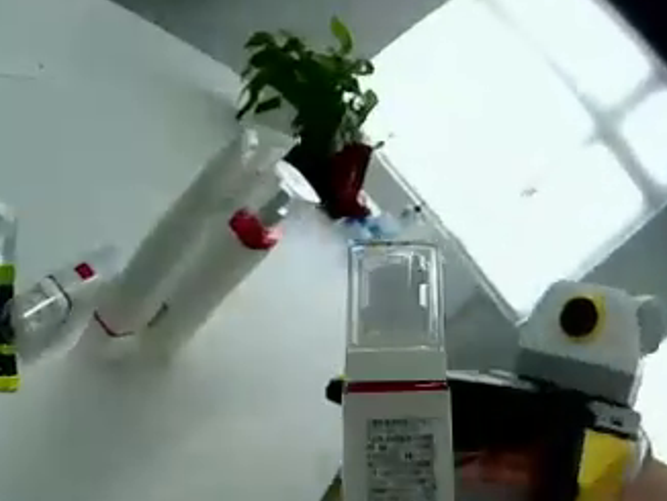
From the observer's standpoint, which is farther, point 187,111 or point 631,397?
point 187,111

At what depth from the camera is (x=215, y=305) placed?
305mm

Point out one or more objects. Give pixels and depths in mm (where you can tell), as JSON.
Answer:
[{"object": "tube", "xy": [187, 230], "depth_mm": 223}, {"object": "white pump bottle", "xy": [395, 465], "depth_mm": 101}, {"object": "small clear bottle", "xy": [54, 305]}, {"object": "white table", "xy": [33, 485], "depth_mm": 160}, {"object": "potted plant", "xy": [316, 86], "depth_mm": 936}]

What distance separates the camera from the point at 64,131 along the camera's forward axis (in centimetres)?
40.6

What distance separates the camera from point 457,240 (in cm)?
242.3

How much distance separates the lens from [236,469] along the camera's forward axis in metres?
0.284

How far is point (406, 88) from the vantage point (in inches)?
96.94

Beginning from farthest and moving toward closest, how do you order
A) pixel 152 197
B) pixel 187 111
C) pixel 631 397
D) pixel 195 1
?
pixel 195 1
pixel 187 111
pixel 152 197
pixel 631 397

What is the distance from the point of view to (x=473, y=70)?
2.350 meters

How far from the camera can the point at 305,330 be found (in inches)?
21.49

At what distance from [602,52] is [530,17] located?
0.491 metres

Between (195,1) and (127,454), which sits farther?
(195,1)

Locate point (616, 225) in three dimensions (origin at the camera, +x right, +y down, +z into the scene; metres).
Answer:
(1.638, -0.204, 2.157)

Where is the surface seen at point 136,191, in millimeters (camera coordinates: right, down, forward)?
(-223, -73, 454)

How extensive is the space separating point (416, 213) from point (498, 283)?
3.410ft

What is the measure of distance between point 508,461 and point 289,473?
0.194 m

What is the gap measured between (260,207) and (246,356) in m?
0.184

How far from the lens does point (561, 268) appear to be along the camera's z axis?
2263 millimetres
